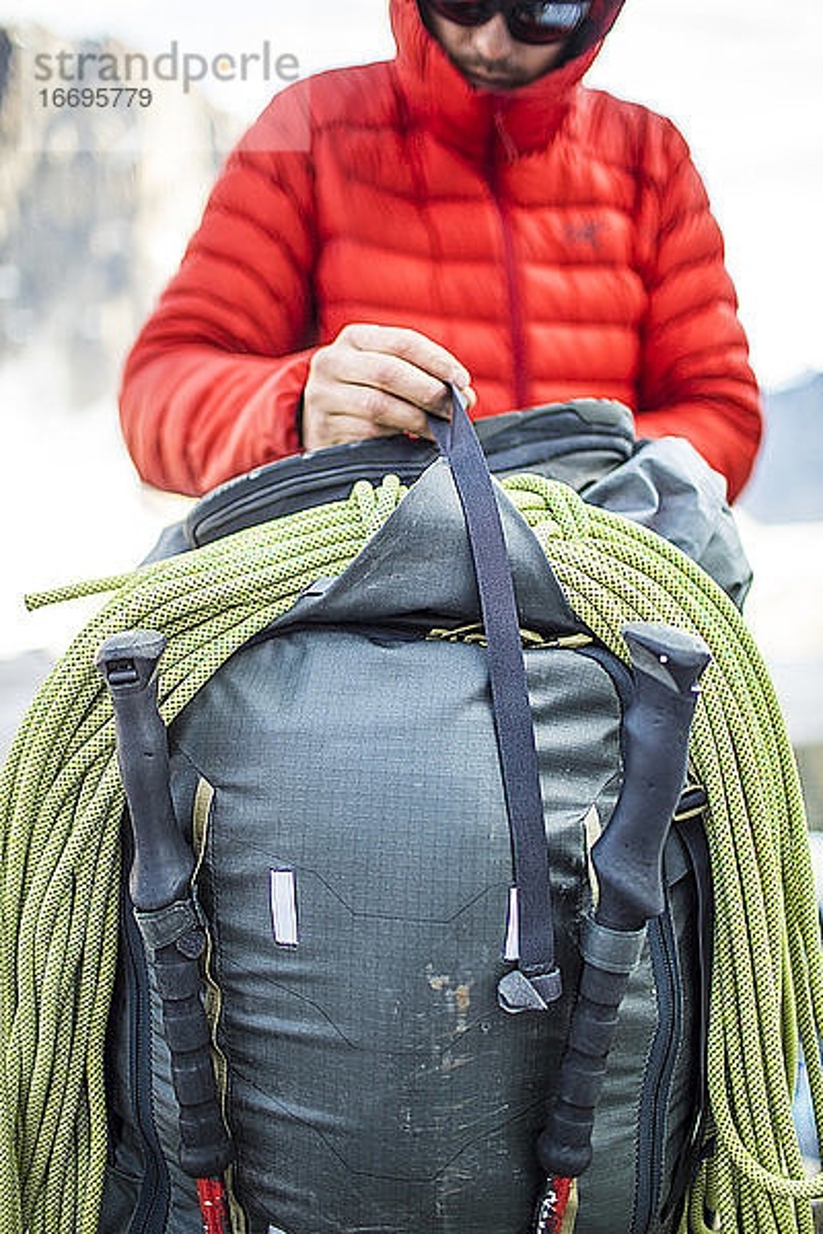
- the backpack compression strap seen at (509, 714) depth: 96 centimeters
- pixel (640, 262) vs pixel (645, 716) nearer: pixel (645, 716)
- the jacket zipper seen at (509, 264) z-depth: 134 centimeters
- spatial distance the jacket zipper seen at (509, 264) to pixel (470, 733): 52 centimeters
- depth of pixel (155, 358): 135 centimeters
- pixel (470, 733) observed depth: 96 centimeters
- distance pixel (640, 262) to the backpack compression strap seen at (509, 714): 58 centimeters
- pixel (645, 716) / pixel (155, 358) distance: 61 centimeters
